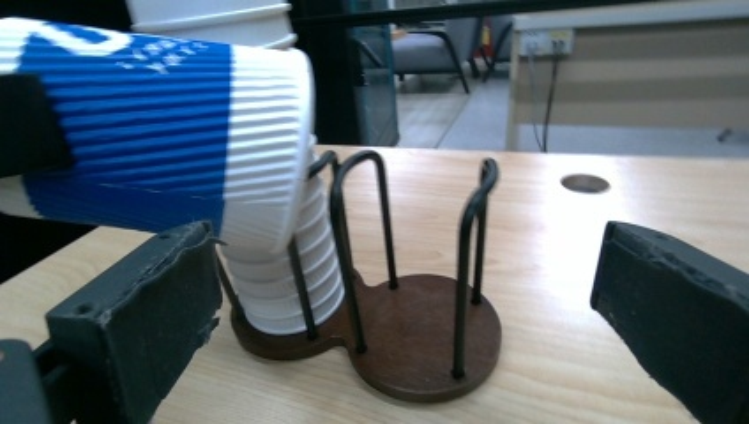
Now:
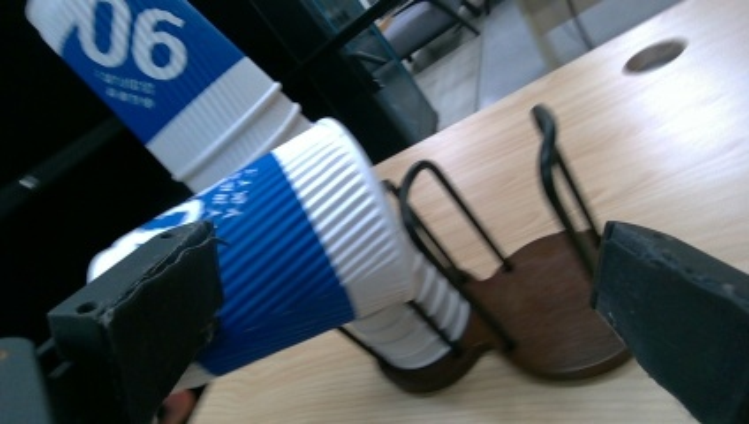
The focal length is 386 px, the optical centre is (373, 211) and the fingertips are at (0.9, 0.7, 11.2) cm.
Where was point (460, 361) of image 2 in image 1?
[311, 344]
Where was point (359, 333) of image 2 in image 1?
[230, 274]
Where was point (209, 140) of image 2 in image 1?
[192, 13]
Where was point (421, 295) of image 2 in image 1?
[311, 267]
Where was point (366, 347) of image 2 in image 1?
[231, 293]
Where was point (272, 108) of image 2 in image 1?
[269, 21]
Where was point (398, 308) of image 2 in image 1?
[283, 268]
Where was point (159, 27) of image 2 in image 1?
out of view
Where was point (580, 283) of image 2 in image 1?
[443, 324]
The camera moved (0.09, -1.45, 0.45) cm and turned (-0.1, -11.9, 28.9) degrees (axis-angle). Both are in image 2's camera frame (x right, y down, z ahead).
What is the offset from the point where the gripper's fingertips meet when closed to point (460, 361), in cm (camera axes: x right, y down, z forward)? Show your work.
Match in image 1: (311, 344)
Lens distortion: small
With the camera's turn undone = (311, 344) rotated by (0.1, 11.9, -28.9) degrees = (460, 338)
Disparity in y = 338 - 361 = -23 px
Pixels from centre = 338 - 211 = 127 px
Depth = (focal length × move down - pixels from centre × move ahead) / disparity = (386 × (-1.45) - 127 × 0.45) / (-23) = (-559.7 - 57.15) / (-23) = -616.85 / (-23) = 26.8 cm
Right of the camera = (x - centre x) × depth / focal length = (460 - 373) × 26.8 / 386 = 6.0 cm
Down from the camera = (y - centre y) × depth / focal length = (361 - 211) × 26.8 / 386 = 10.4 cm
From the fingertips = (right, down, depth) - fingertips = (6.0, 10.4, 26.8) - (0.9, 0.7, 11.2) = (5.1, 9.7, 15.6) cm
Between the fingers? no
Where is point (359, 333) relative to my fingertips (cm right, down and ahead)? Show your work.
Match in image 1: (230, 274)
Lens distortion: small
With the camera's turn undone = (230, 274) rotated by (0.1, 11.9, -28.9) degrees = (358, 310)
Disparity in y = 310 - 333 = -23 px
Pixels from centre = 310 - 211 = 99 px
Depth = (focal length × move down - pixels from centre × move ahead) / disparity = (386 × (-1.45) - 99 × 0.45) / (-23) = (-559.7 - 44.55) / (-23) = -604.25 / (-23) = 26.3 cm
Right of the camera = (x - centre x) × depth / focal length = (359 - 373) × 26.3 / 386 = -1.0 cm
Down from the camera = (y - centre y) × depth / focal length = (333 - 211) × 26.3 / 386 = 8.3 cm
From the fingertips = (right, down, depth) - fingertips = (-1.0, 8.3, 26.3) - (0.9, 0.7, 11.2) = (-1.9, 7.6, 15.1) cm
Between the fingers? no
